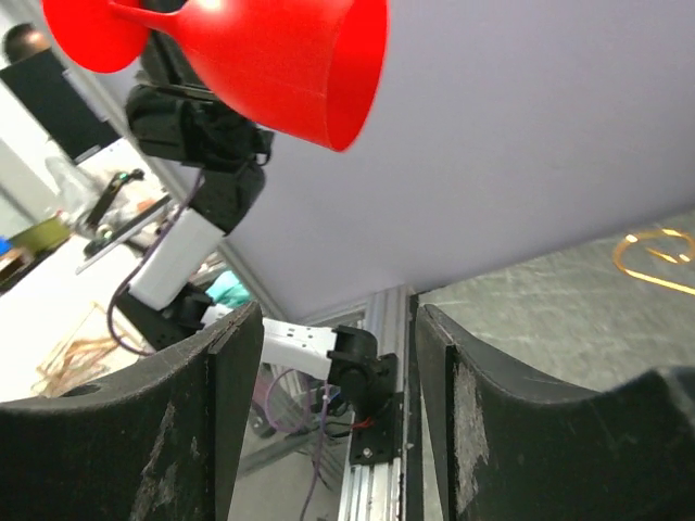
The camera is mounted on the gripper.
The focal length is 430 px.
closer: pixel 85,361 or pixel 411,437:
Pixel 411,437
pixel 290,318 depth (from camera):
100 centimetres
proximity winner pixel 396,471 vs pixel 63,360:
Pixel 396,471
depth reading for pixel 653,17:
59 centimetres
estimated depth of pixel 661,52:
62 centimetres
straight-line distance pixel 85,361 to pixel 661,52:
300 centimetres
